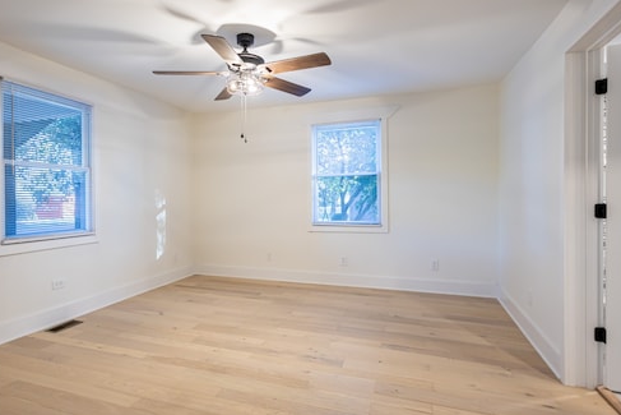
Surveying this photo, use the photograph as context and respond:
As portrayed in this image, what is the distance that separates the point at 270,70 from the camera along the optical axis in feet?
8.25

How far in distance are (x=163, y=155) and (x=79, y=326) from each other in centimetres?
239

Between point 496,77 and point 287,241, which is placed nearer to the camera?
point 496,77

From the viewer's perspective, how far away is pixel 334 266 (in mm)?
4669

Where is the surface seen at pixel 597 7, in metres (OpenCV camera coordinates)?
(1.53, -1.09, 1.97)

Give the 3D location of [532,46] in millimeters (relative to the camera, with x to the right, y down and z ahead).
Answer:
(1837, -1354, 3005)

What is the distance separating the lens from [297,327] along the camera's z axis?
3.14 m

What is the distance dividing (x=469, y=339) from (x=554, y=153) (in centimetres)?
159

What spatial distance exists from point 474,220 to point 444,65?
1.87m

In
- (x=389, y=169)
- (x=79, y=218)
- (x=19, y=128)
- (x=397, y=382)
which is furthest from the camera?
(x=389, y=169)

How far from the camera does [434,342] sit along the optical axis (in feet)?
9.53

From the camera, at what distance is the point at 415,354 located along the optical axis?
268 cm

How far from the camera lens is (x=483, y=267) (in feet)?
14.0

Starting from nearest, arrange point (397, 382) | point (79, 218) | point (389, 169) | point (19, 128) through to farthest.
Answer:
point (397, 382) → point (19, 128) → point (79, 218) → point (389, 169)

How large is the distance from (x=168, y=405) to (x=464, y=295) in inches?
140

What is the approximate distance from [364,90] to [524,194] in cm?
203

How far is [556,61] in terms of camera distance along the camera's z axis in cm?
247

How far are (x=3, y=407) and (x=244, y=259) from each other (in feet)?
10.9

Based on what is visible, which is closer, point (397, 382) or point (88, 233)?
point (397, 382)

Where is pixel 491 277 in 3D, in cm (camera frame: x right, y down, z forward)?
(211, 82, 425)

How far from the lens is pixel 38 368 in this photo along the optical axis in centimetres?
223

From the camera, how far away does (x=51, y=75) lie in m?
2.94

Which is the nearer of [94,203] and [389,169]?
[94,203]
